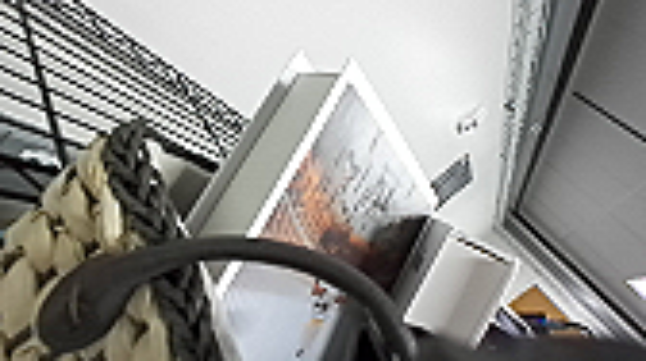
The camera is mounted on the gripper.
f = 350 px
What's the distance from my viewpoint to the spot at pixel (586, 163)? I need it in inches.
83.0 in.
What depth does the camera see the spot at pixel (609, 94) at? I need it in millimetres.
1582 mm.
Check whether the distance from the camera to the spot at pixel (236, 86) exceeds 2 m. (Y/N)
N.
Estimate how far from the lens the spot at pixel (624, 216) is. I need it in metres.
2.158 m.
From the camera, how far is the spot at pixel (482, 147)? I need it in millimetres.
1751 mm.
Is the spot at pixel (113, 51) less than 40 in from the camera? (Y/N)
Y.
